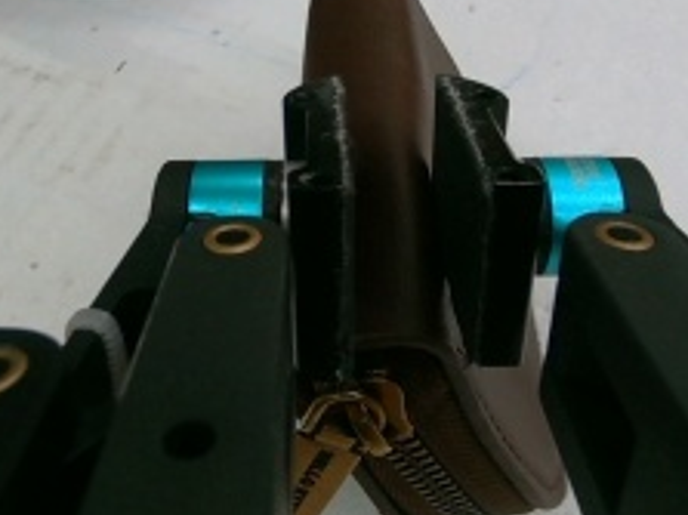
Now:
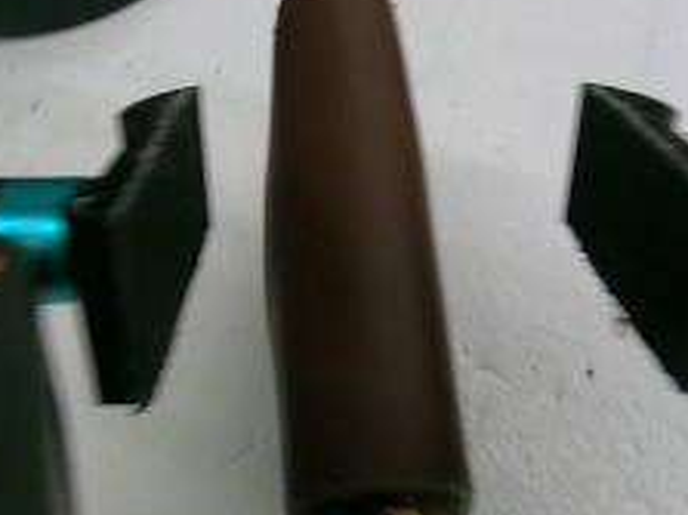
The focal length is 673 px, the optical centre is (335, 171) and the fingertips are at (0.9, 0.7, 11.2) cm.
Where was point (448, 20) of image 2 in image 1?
[553, 8]
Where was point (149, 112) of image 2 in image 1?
[317, 98]
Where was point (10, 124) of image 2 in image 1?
[95, 85]
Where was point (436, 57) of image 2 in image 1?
[541, 47]
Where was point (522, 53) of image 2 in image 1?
[632, 50]
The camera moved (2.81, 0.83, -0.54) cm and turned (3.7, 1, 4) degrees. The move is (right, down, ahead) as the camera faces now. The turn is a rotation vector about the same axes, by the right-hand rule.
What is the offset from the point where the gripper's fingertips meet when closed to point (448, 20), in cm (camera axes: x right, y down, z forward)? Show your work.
Match in image 1: (553, 8)
Lens distortion: small
With the camera's turn undone = (553, 8) rotated by (-3.7, -1, -4) degrees = (527, 40)
Disparity in x = 527 - 448 = 79 px
Pixels from centre = 527 - 335 = 192 px
Depth = (focal length * move right - pixels from centre * move ahead) / disparity = (673 * 2.81 - 192 * (-0.54)) / 79 = (1891.13 - (-103.68)) / 79 = 1994.81 / 79 = 25.3 cm
Right of the camera = (x - centre x) * depth / focal length = (448 - 335) * 25.3 / 673 = 4.2 cm
Down from the camera = (y - centre y) * depth / focal length = (20 - 171) * 25.3 / 673 = -5.7 cm
Offset = (right, down, depth) - fingertips = (4.2, -5.7, 25.3) - (0.9, 0.7, 11.2) = (3.3, -6.4, 14.1) cm
Would the fingertips close on that exact spot? no
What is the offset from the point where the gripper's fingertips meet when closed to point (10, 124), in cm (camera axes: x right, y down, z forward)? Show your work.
Match in image 1: (95, 85)
Lens distortion: small
With the camera's turn undone = (95, 85) rotated by (-3.7, -1, -4) degrees = (79, 146)
Disparity in x = 79 - 10 = 69 px
Pixels from centre = 79 - 335 = -256 px
Depth = (focal length * move right - pixels from centre * move ahead) / disparity = (673 * 2.81 - (-256) * (-0.54)) / 69 = (1891.13 - 138.24) / 69 = 1752.89 / 69 = 25.4 cm
Right of the camera = (x - centre x) * depth / focal length = (10 - 335) * 25.4 / 673 = -12.3 cm
Down from the camera = (y - centre y) * depth / focal length = (124 - 171) * 25.4 / 673 = -1.8 cm
Offset = (right, down, depth) - fingertips = (-12.3, -1.8, 25.4) - (0.9, 0.7, 11.2) = (-13.2, -2.5, 14.2) cm
Would the fingertips close on that exact spot? no
